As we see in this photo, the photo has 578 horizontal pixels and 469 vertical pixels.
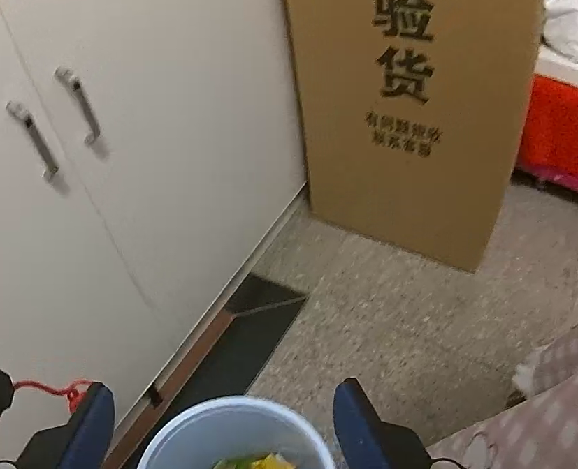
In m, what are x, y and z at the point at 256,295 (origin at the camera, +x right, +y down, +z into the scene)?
(-0.069, 0.133, 0.934)

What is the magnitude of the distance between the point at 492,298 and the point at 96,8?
0.899m

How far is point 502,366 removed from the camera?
763 millimetres

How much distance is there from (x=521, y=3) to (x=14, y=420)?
0.933 meters

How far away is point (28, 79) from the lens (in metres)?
0.362

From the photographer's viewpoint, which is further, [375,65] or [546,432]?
[375,65]

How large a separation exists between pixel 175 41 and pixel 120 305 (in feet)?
1.276

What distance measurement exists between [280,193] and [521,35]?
0.599 meters

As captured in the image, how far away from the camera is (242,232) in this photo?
85.4 cm

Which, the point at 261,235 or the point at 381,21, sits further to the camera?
the point at 261,235

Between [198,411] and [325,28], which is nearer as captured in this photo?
[198,411]

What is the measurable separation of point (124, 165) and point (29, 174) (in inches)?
5.72

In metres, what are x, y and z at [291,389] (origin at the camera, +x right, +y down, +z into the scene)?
(0.010, 0.290, 0.774)

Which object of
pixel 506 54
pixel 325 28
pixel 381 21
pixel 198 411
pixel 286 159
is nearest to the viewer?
pixel 198 411

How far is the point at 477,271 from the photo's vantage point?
92.7 centimetres

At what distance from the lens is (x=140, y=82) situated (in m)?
0.505

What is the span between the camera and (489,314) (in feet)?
2.780

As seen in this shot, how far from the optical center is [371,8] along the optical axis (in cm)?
64.0

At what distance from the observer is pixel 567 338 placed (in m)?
0.317

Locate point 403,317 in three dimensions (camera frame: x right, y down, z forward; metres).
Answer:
(0.241, 0.166, 0.865)

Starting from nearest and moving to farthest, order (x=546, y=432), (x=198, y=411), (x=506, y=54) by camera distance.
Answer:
(x=546, y=432) → (x=198, y=411) → (x=506, y=54)

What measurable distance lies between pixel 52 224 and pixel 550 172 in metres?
1.161

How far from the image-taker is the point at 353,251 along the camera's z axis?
99.6 centimetres
